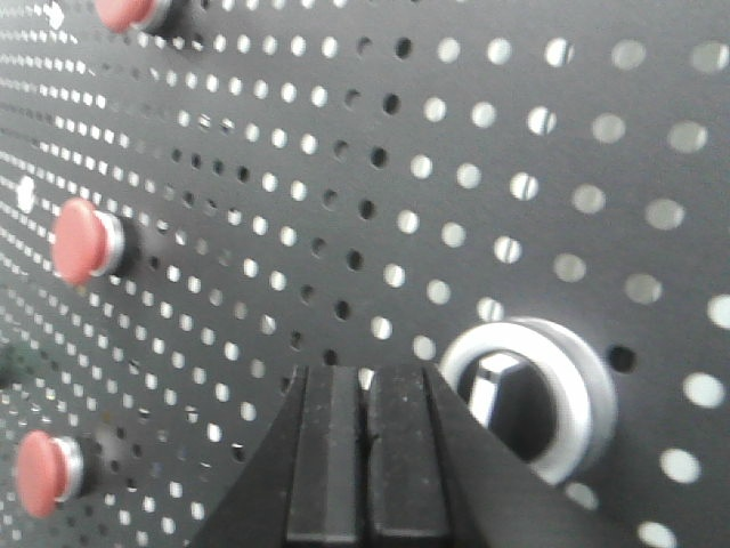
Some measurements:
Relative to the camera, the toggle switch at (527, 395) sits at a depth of 13.2 cm.
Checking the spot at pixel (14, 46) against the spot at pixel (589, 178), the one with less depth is the spot at pixel (589, 178).
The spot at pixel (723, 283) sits 12.4 cm from the camera.
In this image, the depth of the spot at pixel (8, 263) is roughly 38.4 cm.
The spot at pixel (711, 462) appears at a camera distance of 12.4 cm.
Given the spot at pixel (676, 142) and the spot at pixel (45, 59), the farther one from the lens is the spot at pixel (45, 59).
